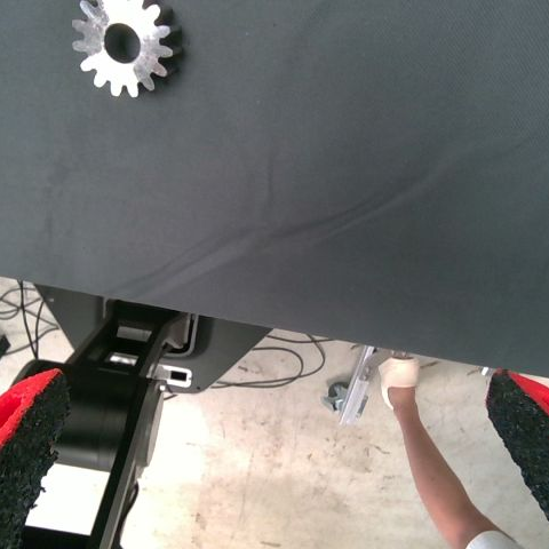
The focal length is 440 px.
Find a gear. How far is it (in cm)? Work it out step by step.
Location: (128, 69)
Edge pixels: (73, 48), (170, 48)
Size in the image = 170 - 73 = 97 px
Physical size ≈ 4.1 cm
Depth = focal length · physical size / size in the image = 440 · 4.1 / 97 = 18.6 cm
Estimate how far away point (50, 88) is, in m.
0.211
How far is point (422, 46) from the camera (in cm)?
19.5
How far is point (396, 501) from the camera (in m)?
1.968
